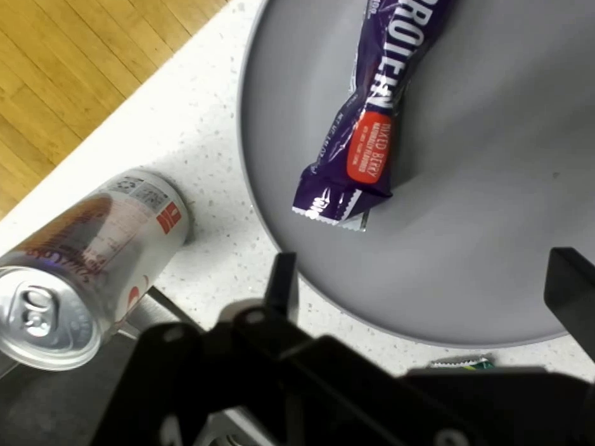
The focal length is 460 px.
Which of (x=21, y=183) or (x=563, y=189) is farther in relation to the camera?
(x=21, y=183)

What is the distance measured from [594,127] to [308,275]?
17.6cm

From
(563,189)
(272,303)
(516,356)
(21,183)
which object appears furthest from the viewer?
(21,183)

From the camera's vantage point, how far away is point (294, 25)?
0.734 feet

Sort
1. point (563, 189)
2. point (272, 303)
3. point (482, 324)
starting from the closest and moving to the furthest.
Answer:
point (272, 303) → point (563, 189) → point (482, 324)

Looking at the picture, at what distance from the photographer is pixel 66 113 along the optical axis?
48.55 inches

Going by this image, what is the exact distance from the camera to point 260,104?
0.241 m

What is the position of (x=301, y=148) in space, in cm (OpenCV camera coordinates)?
(0.3, -4.1, 25.6)

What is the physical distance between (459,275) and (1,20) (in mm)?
1287

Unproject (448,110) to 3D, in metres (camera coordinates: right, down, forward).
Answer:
(0.080, -0.059, 0.236)

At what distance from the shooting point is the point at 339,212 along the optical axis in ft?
0.790

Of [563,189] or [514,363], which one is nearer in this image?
[563,189]

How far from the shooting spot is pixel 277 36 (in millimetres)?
225

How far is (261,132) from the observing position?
24.8cm

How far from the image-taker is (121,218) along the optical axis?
0.766 feet

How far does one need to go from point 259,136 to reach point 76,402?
0.330 m

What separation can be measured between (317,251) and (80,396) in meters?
0.287

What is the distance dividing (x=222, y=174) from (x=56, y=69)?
1116 millimetres

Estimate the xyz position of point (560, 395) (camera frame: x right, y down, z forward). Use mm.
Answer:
(50, 33, 84)

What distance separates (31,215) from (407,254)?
0.237 m

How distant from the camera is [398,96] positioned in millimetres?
211

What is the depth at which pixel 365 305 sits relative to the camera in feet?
0.943

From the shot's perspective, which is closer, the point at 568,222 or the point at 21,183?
the point at 568,222
